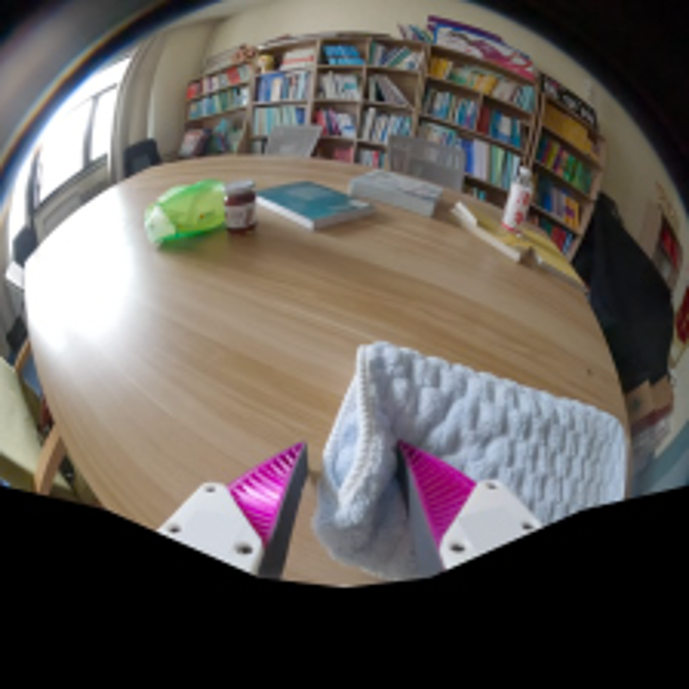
Farther one, the point at <213, 143> or the point at <509, 262>?
Of the point at <213, 143> and the point at <509, 262>, the one farther from the camera is the point at <213, 143>.
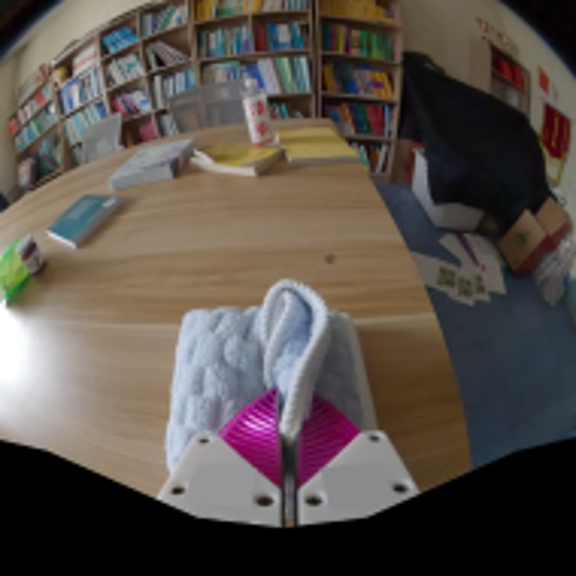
Farther one, the point at <292, 256> or the point at <444, 104>?
Of the point at <292, 256> and the point at <444, 104>, the one farther from the camera is the point at <444, 104>.
